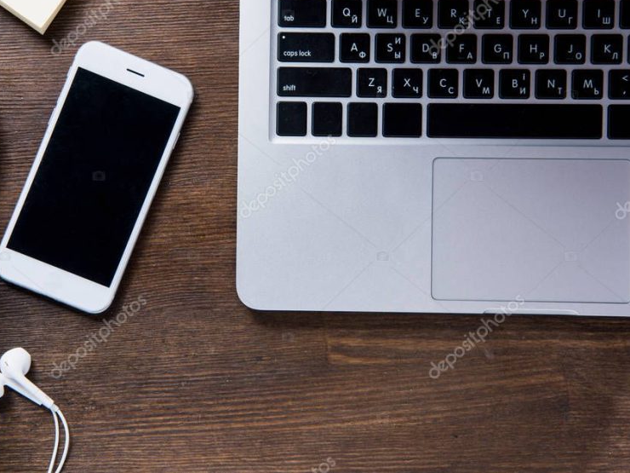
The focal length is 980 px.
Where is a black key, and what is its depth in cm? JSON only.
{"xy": [513, 120], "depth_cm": 51.6}
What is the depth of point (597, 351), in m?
0.542
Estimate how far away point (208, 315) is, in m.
0.547
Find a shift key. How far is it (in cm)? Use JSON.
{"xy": [314, 82], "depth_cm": 51.2}
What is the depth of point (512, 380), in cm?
54.4
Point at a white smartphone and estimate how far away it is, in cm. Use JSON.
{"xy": [94, 177], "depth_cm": 54.1}
